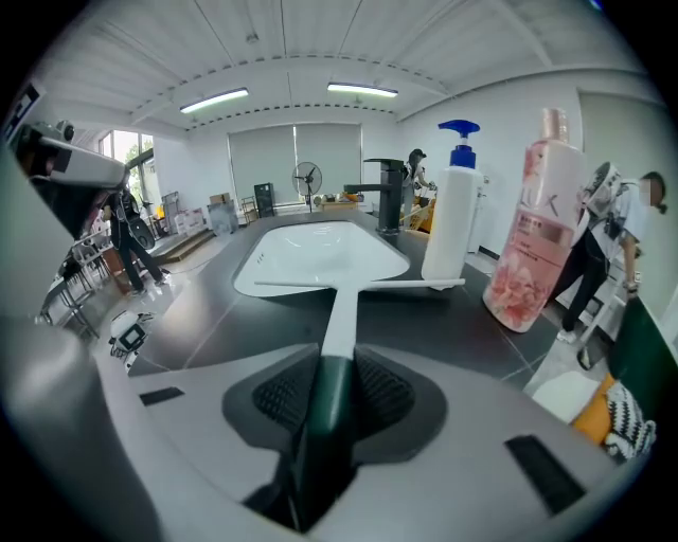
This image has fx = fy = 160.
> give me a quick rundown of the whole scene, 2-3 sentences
The gripper is holding a T-shaped tool with a white head over a dark countertop with a white sink and a black faucet. A white pump bottle with a blue top and a pink bottle stand to the right of the sink. Behind it is a bright white room with ceiling lights, a large fan, a few people and assorted furniture and boxes.
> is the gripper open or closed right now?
It's closed on the handle of a T-shaped tool.
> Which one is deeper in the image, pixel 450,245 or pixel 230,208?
pixel 230,208
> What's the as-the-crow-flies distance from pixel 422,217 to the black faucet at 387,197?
270.8 cm
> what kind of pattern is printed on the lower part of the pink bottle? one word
Floral
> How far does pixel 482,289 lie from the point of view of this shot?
19.5 cm
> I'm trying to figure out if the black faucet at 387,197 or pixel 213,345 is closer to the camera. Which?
pixel 213,345
